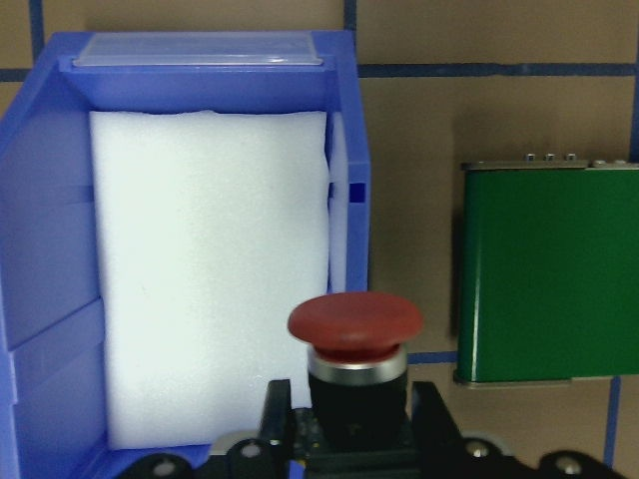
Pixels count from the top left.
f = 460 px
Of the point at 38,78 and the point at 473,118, the point at 38,78 is higher.
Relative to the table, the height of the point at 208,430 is 3.3 centimeters.
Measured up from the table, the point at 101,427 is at 4.4 centimeters.
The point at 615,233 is 6.9 centimeters above the table.
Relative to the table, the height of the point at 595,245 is 6.9 centimeters.
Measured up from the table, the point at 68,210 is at 6.5 centimeters.
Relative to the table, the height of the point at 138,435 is 3.4 centimeters.
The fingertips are 22.9 centimeters off the table.
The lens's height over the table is 37.9 centimeters.
